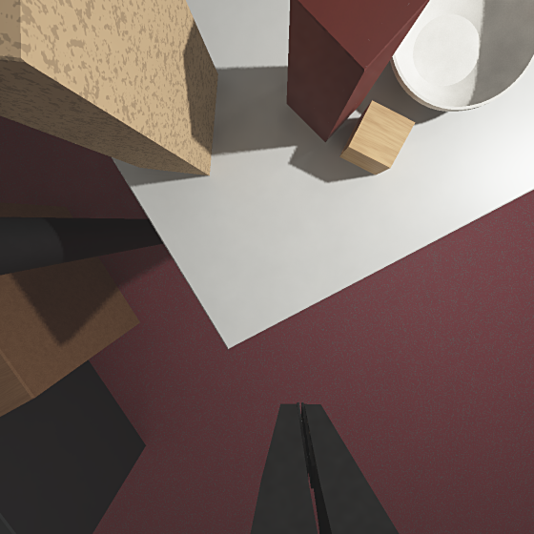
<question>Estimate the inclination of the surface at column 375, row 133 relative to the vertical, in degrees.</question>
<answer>90 deg.</answer>
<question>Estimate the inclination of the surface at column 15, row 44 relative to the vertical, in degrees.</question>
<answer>89 deg.</answer>
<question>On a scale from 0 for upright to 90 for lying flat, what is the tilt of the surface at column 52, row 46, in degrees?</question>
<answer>0 deg.</answer>
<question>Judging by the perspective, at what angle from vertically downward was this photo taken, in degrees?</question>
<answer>9 deg.</answer>
